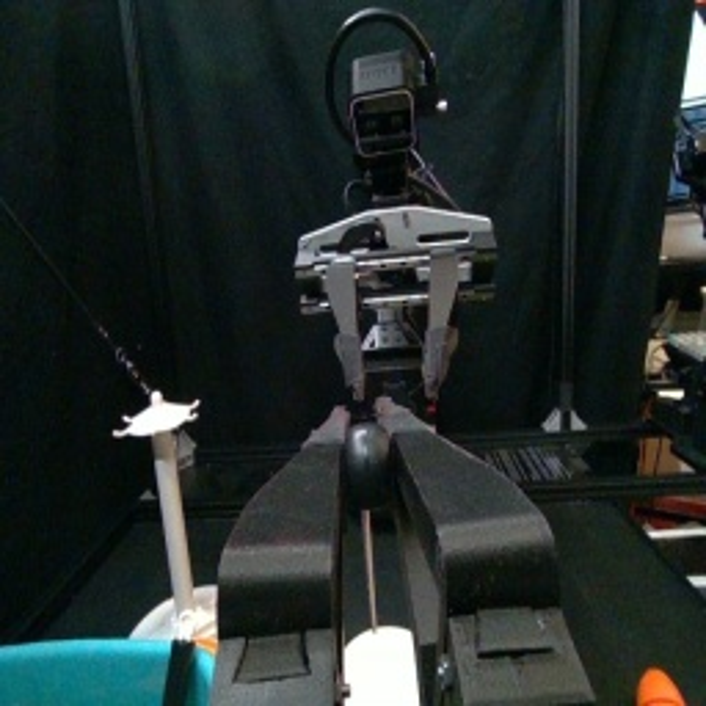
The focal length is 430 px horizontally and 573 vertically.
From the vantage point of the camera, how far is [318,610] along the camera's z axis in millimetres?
70

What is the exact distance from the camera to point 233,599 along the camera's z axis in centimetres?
7.0
